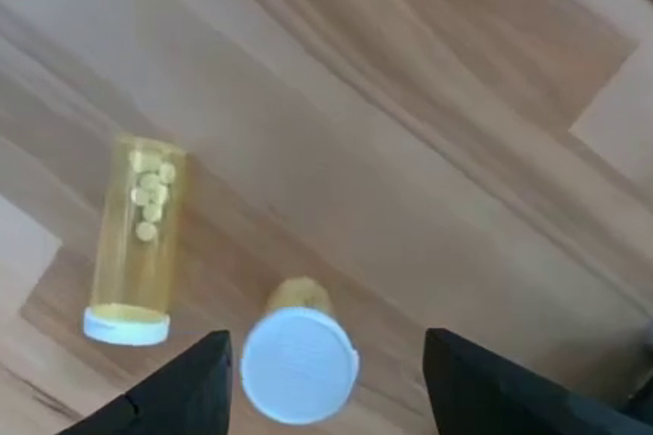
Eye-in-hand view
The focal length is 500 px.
Prompt: If every pixel's x is replaced by the image width minus x, which side of the ribbed white-capped yellow bottle at (128,312) does the white cap at (301,364) land on, right or left?
Response: Left.

Prompt: If a right-to-left scan line sweeps across the photo, does it pass the gripper after or before the ribbed white-capped yellow bottle at (128,312)?
Response: Before.

